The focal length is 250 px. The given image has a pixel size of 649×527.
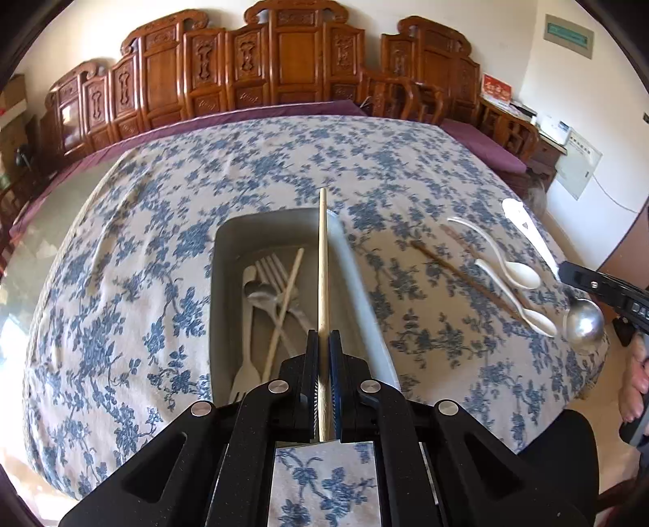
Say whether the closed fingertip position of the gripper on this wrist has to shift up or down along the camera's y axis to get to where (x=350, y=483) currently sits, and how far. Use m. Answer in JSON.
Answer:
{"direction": "down", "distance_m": 0.129}

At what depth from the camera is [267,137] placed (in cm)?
48.5

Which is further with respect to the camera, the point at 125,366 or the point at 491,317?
the point at 491,317

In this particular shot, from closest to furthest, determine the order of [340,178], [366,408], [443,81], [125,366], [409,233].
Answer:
[366,408]
[125,366]
[409,233]
[340,178]
[443,81]

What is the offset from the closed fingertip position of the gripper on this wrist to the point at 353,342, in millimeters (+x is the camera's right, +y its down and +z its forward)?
(27, 26, 91)

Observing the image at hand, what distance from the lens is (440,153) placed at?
0.510m

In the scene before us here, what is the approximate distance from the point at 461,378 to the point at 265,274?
22.4cm

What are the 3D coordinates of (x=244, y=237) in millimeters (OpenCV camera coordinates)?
(-84, -41, 252)

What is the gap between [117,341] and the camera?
0.197 metres

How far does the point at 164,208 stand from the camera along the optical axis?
0.327 m

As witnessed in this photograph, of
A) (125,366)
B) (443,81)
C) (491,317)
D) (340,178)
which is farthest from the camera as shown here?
(443,81)

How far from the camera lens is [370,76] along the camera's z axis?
0.868 meters

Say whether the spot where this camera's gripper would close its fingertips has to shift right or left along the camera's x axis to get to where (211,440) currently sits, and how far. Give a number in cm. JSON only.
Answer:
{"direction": "left", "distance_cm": 3.3}

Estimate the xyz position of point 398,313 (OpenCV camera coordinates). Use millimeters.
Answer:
(75, 38, 244)

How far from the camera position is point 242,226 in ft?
0.798

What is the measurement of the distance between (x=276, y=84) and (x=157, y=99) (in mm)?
639

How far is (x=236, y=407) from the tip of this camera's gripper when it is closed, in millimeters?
66

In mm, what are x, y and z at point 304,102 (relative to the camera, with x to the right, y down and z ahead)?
(-101, -883, 1048)

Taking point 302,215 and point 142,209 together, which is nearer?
point 302,215

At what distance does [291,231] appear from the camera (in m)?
0.265

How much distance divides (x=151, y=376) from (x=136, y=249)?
189mm

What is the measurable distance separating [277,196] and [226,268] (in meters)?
0.158

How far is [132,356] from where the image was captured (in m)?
0.190

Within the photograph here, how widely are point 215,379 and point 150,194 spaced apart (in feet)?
1.245

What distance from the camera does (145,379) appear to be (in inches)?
7.00

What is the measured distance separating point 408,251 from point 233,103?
1.211 metres

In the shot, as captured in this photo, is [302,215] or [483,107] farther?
[483,107]
